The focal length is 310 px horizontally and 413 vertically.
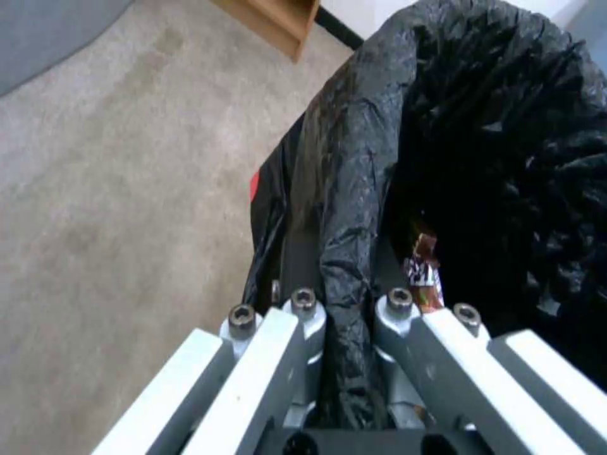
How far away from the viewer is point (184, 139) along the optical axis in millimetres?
595

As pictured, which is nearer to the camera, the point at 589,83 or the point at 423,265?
the point at 589,83

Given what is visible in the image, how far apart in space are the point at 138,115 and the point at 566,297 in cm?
63.2

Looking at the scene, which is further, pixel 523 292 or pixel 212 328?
pixel 212 328

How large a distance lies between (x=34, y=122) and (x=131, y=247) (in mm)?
214

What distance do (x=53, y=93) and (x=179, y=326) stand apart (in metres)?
0.366

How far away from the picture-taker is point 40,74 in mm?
506

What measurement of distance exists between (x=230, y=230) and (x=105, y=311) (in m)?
0.211

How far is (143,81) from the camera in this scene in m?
0.611

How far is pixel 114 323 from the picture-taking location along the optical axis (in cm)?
39.5

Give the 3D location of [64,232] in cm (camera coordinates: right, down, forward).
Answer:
(-32.6, 0.7, 41.4)

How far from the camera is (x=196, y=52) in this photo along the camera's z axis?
0.737 m

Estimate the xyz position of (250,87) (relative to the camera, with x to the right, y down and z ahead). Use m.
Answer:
(-0.135, -0.263, 0.778)

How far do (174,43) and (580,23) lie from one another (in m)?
1.288

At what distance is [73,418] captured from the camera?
0.332m

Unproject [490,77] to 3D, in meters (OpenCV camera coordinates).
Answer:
(0.103, -0.062, 0.170)

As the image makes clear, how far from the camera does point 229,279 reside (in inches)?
19.76

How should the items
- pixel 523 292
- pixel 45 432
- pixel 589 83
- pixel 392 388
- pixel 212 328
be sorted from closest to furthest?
pixel 392 388, pixel 589 83, pixel 523 292, pixel 45 432, pixel 212 328

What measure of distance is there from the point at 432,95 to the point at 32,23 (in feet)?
1.909

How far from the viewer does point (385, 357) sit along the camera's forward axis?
93 mm

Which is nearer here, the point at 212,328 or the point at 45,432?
the point at 45,432

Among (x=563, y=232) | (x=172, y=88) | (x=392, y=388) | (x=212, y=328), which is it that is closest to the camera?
(x=392, y=388)

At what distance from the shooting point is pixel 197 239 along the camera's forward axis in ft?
1.665
